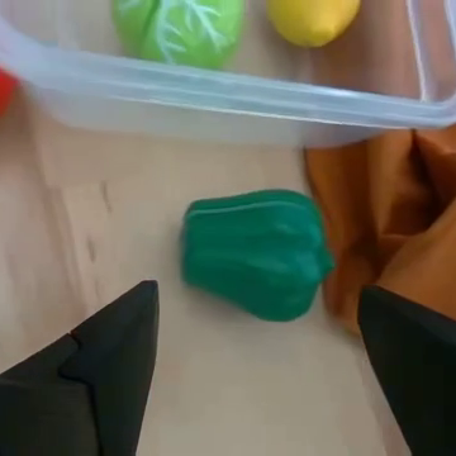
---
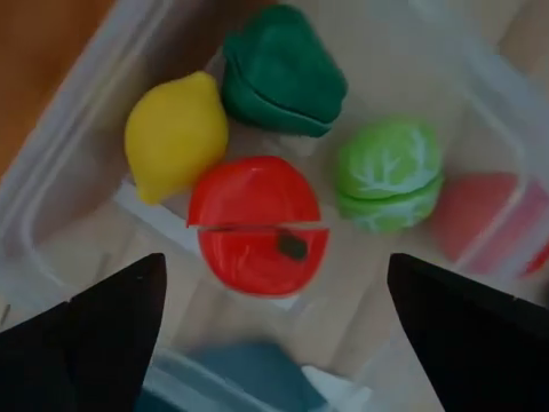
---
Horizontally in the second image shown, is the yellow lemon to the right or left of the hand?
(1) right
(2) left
(2)
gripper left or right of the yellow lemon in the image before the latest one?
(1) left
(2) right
(1)
